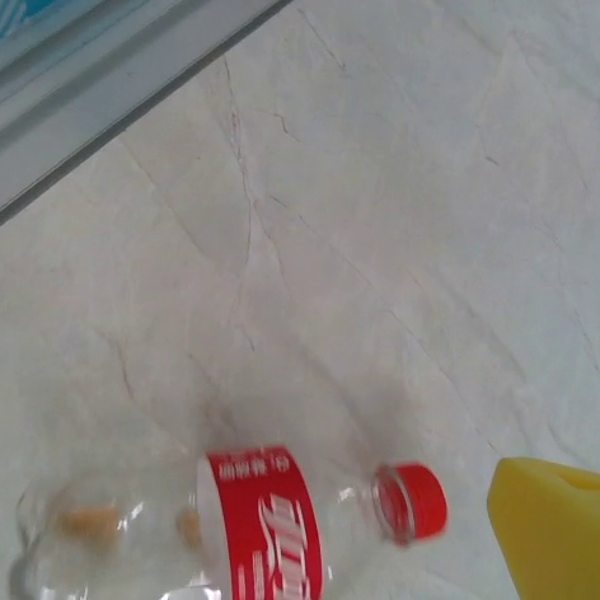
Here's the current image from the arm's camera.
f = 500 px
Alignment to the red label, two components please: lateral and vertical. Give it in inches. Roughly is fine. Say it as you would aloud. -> Right: zero inches, down: three inches.
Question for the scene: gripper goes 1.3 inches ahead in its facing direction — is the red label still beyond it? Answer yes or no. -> Yes.
